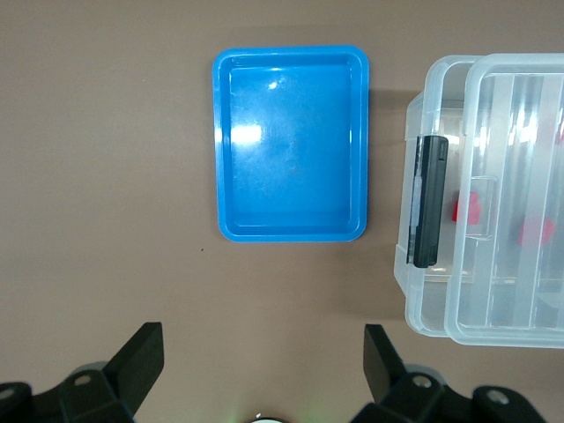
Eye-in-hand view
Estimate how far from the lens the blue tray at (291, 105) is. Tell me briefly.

The estimated depth of the blue tray at (291, 105) from the camera is 60.4 cm.

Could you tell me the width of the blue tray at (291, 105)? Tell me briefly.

Width-wise, the blue tray at (291, 105) comes in at 26.3 cm.

